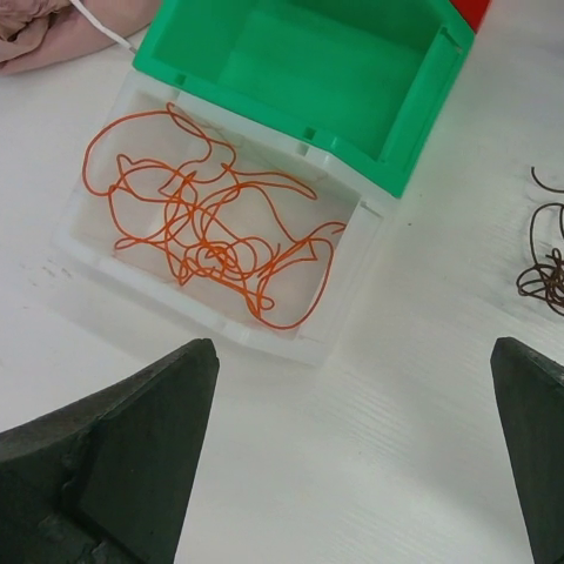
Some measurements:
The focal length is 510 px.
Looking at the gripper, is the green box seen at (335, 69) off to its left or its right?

left

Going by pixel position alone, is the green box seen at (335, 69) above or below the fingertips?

above

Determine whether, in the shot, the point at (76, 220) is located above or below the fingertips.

above

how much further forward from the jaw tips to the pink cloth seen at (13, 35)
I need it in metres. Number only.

0.307

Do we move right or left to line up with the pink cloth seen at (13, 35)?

left

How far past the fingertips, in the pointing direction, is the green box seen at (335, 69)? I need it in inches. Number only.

10.9

